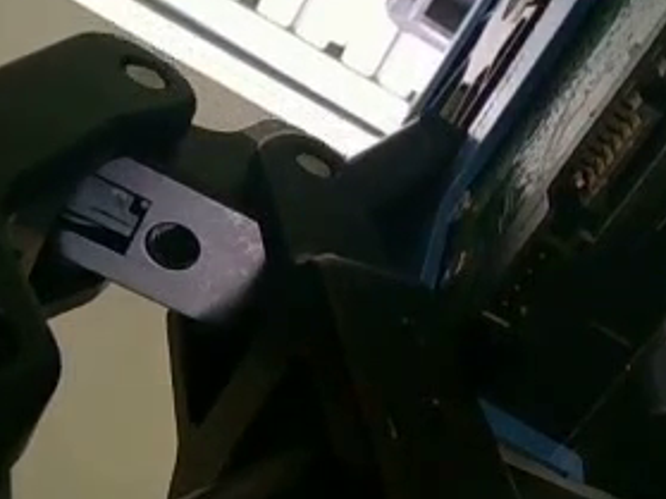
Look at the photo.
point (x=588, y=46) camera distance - 12cm.
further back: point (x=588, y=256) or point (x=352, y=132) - Point (x=352, y=132).
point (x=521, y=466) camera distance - 9cm.
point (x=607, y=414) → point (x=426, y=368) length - 4cm.
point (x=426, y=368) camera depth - 9cm.
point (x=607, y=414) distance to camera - 12cm.
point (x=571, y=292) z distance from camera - 11cm.
